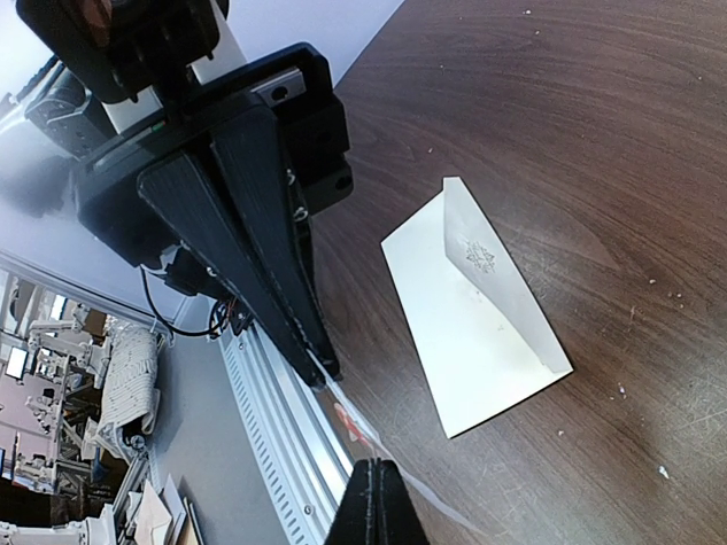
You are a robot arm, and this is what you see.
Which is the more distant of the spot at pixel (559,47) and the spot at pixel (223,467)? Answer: The spot at pixel (223,467)
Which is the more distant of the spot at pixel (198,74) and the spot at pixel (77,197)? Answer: The spot at pixel (198,74)
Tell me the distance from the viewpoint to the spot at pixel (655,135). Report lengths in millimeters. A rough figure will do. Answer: 236 mm
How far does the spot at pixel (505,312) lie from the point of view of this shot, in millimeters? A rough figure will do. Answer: 287 mm
